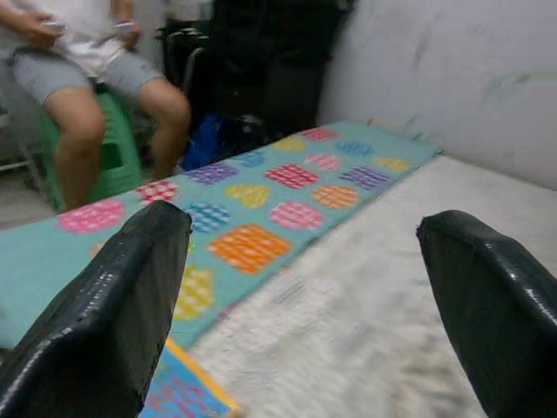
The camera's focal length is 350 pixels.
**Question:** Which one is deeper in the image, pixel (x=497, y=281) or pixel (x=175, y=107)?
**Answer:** Pixel (x=175, y=107)

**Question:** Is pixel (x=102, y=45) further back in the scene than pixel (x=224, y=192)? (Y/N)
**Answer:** Y

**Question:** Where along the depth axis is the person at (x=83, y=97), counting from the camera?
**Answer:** 39.2 inches

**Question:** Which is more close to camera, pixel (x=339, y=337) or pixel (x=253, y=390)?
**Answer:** Pixel (x=253, y=390)

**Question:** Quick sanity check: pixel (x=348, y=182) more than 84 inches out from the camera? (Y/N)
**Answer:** N

